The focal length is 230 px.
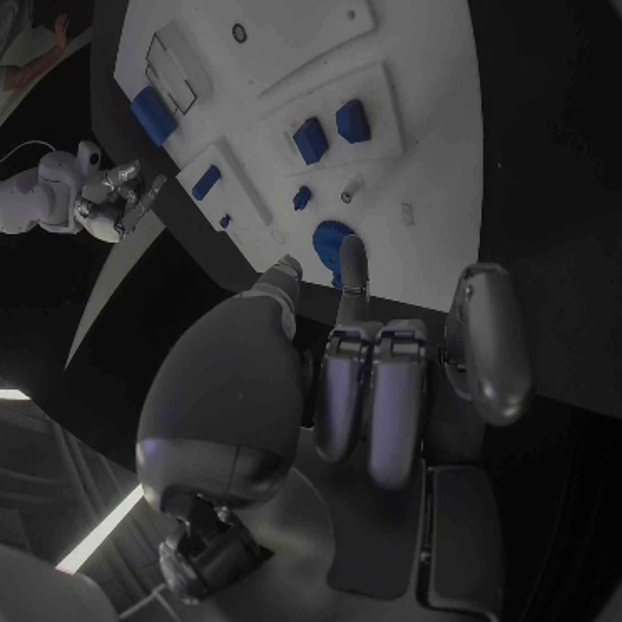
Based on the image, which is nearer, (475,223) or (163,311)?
(475,223)

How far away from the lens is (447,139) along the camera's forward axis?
4.25 inches

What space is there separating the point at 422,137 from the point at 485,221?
0.07 meters

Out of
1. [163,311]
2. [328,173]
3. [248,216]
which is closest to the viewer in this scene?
[328,173]

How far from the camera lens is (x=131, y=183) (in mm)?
286

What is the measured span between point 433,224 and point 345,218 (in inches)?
3.28

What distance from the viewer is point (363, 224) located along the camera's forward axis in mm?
203

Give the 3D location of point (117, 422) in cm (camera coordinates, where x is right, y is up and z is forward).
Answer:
(-119.8, -57.2, 103.7)

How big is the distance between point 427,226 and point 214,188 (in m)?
0.25

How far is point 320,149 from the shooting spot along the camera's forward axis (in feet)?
0.48

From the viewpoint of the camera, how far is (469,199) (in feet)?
0.42

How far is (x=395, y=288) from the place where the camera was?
245 millimetres

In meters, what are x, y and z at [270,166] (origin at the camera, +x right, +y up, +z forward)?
(-0.041, 0.116, 0.205)

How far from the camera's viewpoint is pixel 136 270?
96.0cm

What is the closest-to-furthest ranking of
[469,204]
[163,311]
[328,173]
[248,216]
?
[469,204], [328,173], [248,216], [163,311]

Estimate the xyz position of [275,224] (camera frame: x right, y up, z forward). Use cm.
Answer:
(-4.5, 8.7, 27.3)

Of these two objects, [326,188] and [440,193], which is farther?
[326,188]

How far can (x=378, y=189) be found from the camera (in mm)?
166

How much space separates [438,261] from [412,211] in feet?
0.16

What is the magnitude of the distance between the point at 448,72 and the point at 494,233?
0.10 metres

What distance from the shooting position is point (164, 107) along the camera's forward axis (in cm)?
19.5

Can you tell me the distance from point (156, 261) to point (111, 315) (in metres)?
0.34

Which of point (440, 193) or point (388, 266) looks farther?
point (388, 266)
